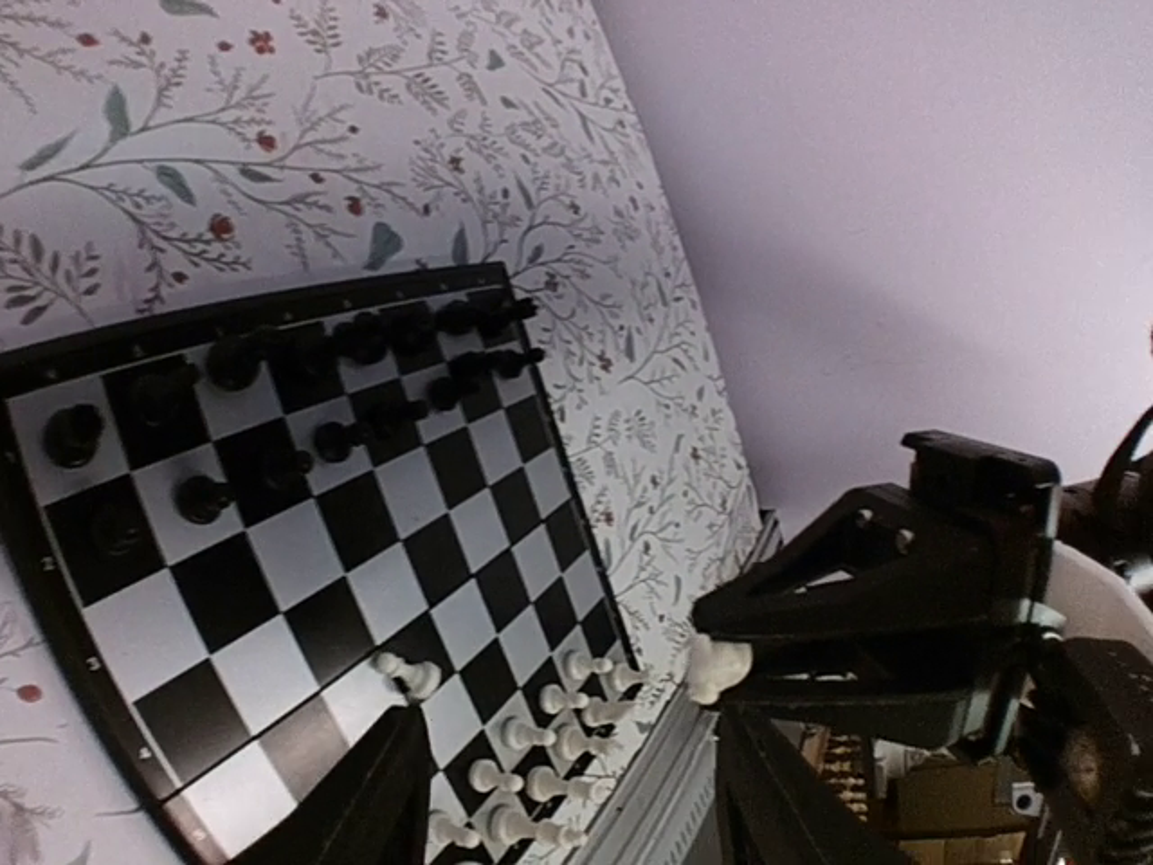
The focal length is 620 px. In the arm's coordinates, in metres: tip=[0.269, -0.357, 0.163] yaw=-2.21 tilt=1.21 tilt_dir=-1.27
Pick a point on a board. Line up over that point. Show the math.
Board: at (213, 647)
Going straight down, the gripper lands at: (212, 681)
Gap right in the picture: about -0.001 m
Gap up in the picture: about 0.011 m
Picture right, in the arm's axes = (cos(yaw), sin(yaw)) = (cos(-2.21), sin(-2.21)) = (-0.597, -0.803)
Picture up, in the arm's axes = (-sin(yaw), cos(yaw)) = (0.803, -0.597)
Move = gap right * picture right + gap up * picture up = -0.001 * (-0.597, -0.803) + 0.011 * (0.803, -0.597) = (0.009, -0.006) m
Goal = tip + move = (0.269, -0.357) + (0.009, -0.006) = (0.278, -0.363) m
Length of the move = sqrt(0.009^2 + (-0.006)^2) = 0.011 m
Lined up to begin with (within 0.02 m)? 0.011 < 0.02, so yes
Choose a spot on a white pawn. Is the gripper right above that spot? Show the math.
White pawn: at (422, 676)
Going straight down, the gripper lands at: (212, 681)
Gap right in the picture: about 0.091 m
Gap up in the picture: about 0.009 m
Picture right, in the arm's axes = (cos(yaw), sin(yaw)) = (cos(-2.21), sin(-2.21)) = (-0.597, -0.803)
Picture up, in the arm's axes = (-sin(yaw), cos(yaw)) = (0.803, -0.597)
Move = gap right * picture right + gap up * picture up = 0.091 * (-0.597, -0.803) + 0.009 * (0.803, -0.597) = (-0.047, -0.078) m
Goal = tip + move = (0.269, -0.357) + (-0.047, -0.078) = (0.222, -0.435) m
Length of the move = sqrt((-0.047)^2 + (-0.078)^2) = 0.091 m
Lined up (within 0.02 m)? 0.091 >= 0.02, so no
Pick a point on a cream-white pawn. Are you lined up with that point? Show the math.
Cream-white pawn: at (546, 784)
Going straight down, the gripper lands at: (212, 681)
Gap right in the picture: about 0.166 m
Gap up in the picture: about -0.045 m
Picture right, in the arm's axes = (cos(yaw), sin(yaw)) = (cos(-2.21), sin(-2.21)) = (-0.597, -0.803)
Picture up, in the arm's axes = (-sin(yaw), cos(yaw)) = (0.803, -0.597)
Move = gap right * picture right + gap up * picture up = 0.166 * (-0.597, -0.803) + (-0.045) * (0.803, -0.597) = (-0.135, -0.106) m
Goal = tip + move = (0.269, -0.357) + (-0.135, -0.106) = (0.134, -0.463) m
Length of the move = sqrt((-0.135)^2 + (-0.106)^2) = 0.172 m
Lined up (within 0.02 m)? 0.172 >= 0.02, so no
